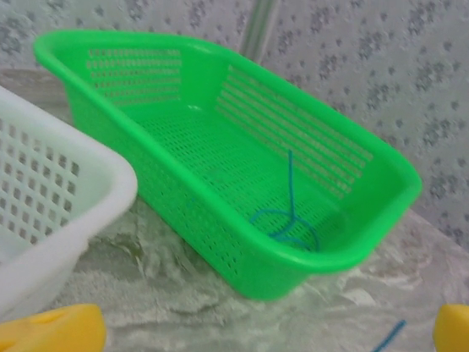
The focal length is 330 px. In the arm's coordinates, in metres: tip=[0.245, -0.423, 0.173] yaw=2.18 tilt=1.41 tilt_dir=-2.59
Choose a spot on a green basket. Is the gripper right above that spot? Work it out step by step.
Green basket: pixel (192, 223)
Going straight down, the gripper lands: below the image
Error right in the image ≈ -0.028 m
Error up in the image ≈ 0.151 m
Image right, in the arm's axes = (cos(yaw), sin(yaw)) = (cos(2.18), sin(2.18)) = (-0.572, 0.820)
Image up, in the arm's axes = (-sin(yaw), cos(yaw)) = (-0.820, -0.572)
Move = error right * image right + error up * image up = -0.028 * (-0.572, 0.820) + 0.151 * (-0.820, -0.572) = (-0.108, -0.109) m
Target = tip + move = (0.245, -0.423) + (-0.108, -0.109) = (0.137, -0.532) m
Length of the move = sqrt((-0.108)^2 + (-0.109)^2) = 0.153 m
Lined up (within 0.02 m)? 0.153 >= 0.02, so no
